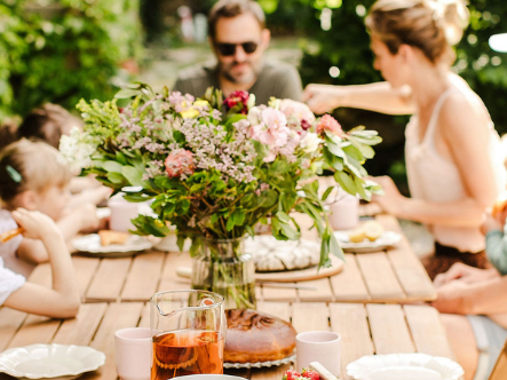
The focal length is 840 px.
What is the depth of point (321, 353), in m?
1.493
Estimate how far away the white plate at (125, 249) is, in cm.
248.8
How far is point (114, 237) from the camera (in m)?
2.527
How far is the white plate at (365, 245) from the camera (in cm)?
249.8
